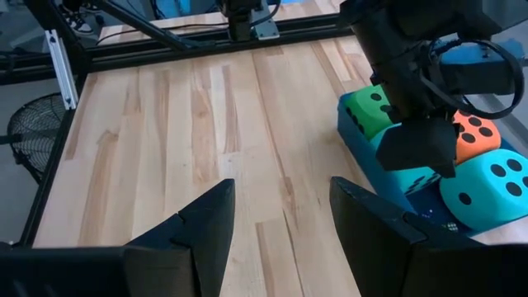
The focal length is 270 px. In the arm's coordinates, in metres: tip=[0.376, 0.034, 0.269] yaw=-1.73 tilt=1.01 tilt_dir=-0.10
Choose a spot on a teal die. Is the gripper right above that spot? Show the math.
Teal die: at (484, 195)
Where the gripper would land: below the picture
Offset right in the picture ≈ 0.237 m
Offset up in the picture ≈ 0.098 m
Picture right, in the arm's axes = (cos(yaw), sin(yaw)) = (cos(-1.73), sin(-1.73)) = (-0.159, -0.987)
Picture up, in the arm's axes = (-sin(yaw), cos(yaw)) = (0.987, -0.159)
Move = offset right × picture right + offset up × picture up = 0.237 × (-0.159, -0.987) + 0.098 × (0.987, -0.159) = (0.059, -0.250) m
New position = tip + move = (0.376, 0.034) + (0.059, -0.250) = (0.435, -0.216) m
Length of the move = √(0.059² + (-0.250)²) = 0.257 m
Lined up (within 0.02 m)? 0.257 ≥ 0.02, so no
